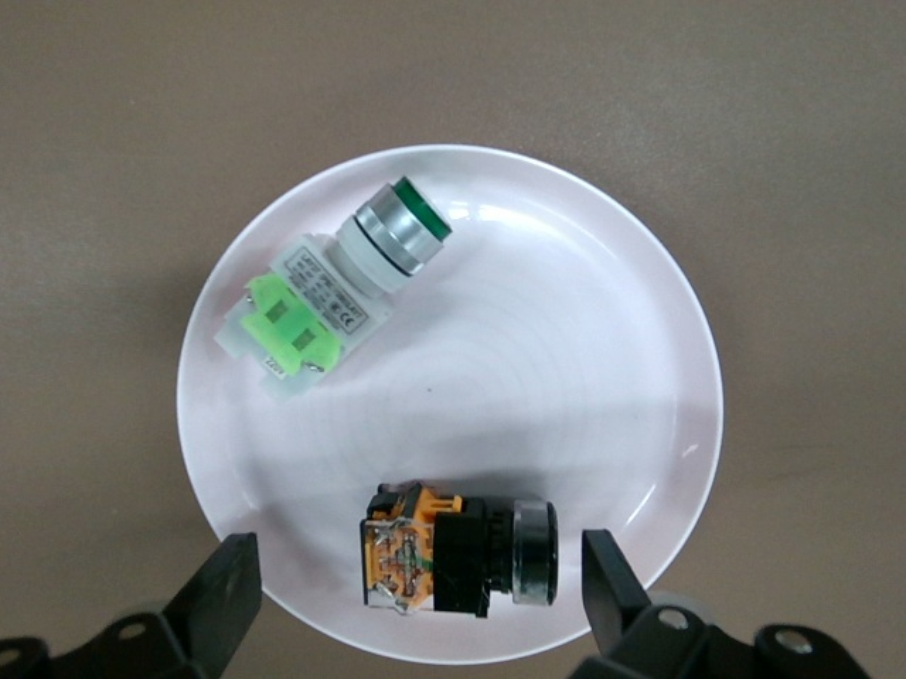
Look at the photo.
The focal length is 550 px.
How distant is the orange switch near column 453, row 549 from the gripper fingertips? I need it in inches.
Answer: 1.0in
